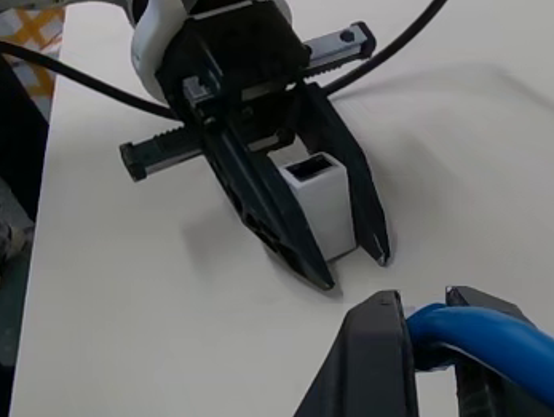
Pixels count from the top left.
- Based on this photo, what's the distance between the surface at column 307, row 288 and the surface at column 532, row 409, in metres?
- about 0.182 m
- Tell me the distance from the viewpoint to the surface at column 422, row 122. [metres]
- about 0.308 m
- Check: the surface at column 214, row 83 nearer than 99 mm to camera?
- no
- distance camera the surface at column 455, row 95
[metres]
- about 0.319 m
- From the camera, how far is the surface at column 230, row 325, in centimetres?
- about 24.0 cm
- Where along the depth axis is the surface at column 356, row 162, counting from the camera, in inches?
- about 9.7 in
